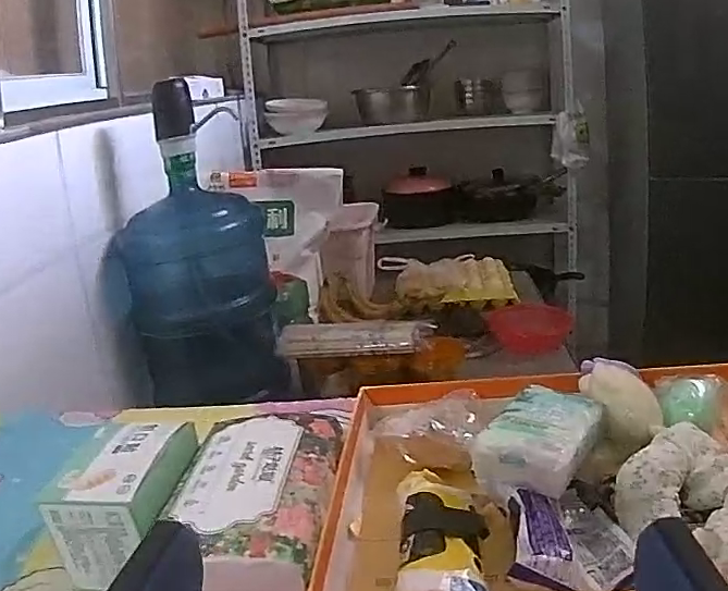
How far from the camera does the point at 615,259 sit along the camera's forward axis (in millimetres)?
2220

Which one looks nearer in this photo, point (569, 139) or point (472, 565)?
point (472, 565)

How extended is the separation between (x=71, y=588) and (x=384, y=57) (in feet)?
7.125

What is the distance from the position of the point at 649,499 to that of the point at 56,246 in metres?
0.882

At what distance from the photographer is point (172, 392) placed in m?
1.161

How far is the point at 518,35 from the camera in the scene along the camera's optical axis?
2.195 m

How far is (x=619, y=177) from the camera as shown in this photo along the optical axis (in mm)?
2095

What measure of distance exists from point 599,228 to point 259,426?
2141 mm

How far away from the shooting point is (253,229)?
1120 mm

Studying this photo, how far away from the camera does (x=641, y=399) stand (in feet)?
1.194

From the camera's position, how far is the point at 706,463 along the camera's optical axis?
0.311 m

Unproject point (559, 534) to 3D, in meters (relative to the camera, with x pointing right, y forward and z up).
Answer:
(0.093, 0.295, -0.114)

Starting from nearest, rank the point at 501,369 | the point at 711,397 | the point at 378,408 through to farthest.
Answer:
the point at 711,397 < the point at 378,408 < the point at 501,369

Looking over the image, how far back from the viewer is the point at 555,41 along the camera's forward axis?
2020 mm

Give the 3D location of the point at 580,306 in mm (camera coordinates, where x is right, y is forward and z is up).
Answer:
(798, 2383, -35)

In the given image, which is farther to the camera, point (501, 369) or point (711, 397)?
point (501, 369)

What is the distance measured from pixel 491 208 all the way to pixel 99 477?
1.917 meters

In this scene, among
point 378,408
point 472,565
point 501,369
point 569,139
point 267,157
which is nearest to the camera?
point 472,565

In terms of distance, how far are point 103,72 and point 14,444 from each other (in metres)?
0.975

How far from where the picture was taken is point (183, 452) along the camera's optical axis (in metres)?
0.377

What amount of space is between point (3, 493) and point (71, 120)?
714mm

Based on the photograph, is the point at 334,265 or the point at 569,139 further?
the point at 569,139

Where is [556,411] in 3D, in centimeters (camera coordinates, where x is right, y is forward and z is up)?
(10.7, 35.6, -6.4)
